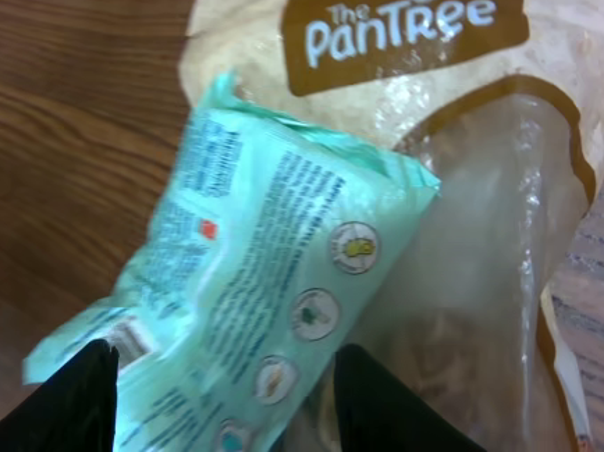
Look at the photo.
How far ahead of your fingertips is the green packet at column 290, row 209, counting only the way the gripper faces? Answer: 3.4 cm
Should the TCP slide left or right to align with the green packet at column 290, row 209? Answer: Right
